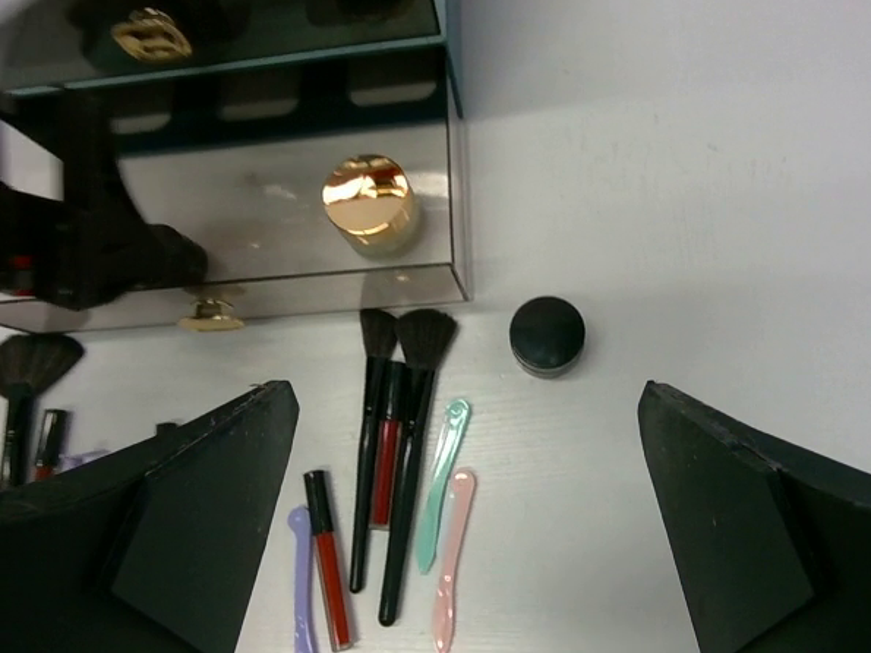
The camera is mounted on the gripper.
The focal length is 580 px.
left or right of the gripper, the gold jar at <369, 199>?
Left
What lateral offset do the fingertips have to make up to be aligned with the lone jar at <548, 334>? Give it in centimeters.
5.0 cm right
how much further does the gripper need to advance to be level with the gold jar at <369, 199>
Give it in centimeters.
About 20.8 cm
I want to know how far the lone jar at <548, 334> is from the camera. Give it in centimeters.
About 34.4 cm
